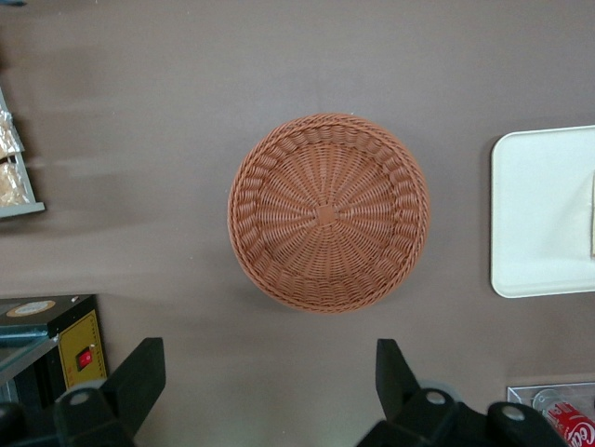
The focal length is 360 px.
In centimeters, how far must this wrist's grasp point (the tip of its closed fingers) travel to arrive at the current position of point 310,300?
39.6

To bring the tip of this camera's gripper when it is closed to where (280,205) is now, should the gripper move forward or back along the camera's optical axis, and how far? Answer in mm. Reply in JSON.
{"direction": "forward", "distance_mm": 401}

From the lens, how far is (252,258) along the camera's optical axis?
0.551 meters

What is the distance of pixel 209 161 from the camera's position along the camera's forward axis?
0.565 metres

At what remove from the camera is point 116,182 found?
0.572m

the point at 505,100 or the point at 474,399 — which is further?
the point at 474,399

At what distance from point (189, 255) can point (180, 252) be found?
0.047 ft

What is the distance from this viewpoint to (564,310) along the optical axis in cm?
60.1

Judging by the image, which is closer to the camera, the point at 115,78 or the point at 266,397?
the point at 115,78

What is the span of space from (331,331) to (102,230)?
0.413m

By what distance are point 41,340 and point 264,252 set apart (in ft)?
1.062

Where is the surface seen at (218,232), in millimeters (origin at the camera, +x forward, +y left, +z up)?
(585, 131, -6)

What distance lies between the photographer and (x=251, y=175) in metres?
0.527

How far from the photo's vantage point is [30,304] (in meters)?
0.569

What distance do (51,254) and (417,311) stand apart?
0.617m

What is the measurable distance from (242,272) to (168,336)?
17.3cm

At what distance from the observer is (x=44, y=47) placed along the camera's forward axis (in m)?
0.539

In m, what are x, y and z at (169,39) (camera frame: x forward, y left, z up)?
(0.535, 0.195, 0.281)

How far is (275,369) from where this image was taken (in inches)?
24.61

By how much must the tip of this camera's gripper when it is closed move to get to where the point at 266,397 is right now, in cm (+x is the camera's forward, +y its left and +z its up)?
(47.1, 4.7, -24.5)

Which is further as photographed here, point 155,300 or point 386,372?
point 155,300

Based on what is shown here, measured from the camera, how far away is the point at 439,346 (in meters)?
0.615

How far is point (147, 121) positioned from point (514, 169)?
576 mm

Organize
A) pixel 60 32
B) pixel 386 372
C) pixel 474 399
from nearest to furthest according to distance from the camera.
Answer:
pixel 386 372 < pixel 60 32 < pixel 474 399

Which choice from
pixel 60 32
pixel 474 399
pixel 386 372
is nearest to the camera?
pixel 386 372

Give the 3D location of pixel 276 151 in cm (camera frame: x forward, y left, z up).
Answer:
(52.7, 3.4, 11.2)

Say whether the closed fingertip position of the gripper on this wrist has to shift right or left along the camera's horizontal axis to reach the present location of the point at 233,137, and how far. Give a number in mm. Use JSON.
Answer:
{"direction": "left", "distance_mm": 90}
